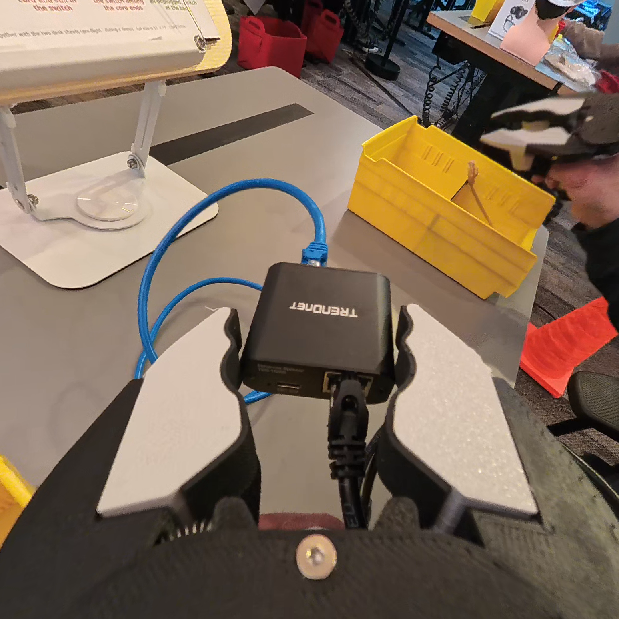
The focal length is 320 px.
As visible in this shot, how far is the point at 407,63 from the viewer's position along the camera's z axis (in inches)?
156.45

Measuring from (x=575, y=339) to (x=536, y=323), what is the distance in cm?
41.9

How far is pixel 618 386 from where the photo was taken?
35.3cm

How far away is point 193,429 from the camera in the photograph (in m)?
0.07

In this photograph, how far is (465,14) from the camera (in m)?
1.75

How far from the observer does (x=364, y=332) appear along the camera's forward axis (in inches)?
4.53

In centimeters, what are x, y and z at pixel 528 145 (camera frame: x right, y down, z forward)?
(27.7, -20.5, 41.5)

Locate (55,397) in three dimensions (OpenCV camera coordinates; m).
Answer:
(-0.211, 0.074, 0.269)

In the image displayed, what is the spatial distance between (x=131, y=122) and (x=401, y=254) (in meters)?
0.47

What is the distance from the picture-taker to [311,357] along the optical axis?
0.352ft

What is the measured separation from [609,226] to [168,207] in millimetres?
560

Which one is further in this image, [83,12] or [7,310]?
[7,310]

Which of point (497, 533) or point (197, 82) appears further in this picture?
point (197, 82)

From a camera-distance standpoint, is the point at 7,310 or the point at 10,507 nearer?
the point at 10,507

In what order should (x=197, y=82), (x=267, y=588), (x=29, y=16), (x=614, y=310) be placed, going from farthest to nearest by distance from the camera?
1. (x=197, y=82)
2. (x=614, y=310)
3. (x=29, y=16)
4. (x=267, y=588)

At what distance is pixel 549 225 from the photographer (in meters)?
2.42

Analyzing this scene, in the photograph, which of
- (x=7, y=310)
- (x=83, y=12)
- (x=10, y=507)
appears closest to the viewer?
(x=10, y=507)

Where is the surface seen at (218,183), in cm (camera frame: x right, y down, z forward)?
(-13.5, -18.5, 49.9)

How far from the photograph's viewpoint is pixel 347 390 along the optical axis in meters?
0.10

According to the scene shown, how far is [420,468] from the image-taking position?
0.06 metres

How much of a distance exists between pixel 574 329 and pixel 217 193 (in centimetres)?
154.2

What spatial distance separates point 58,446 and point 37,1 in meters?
0.32

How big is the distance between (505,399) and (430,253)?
1.491 ft
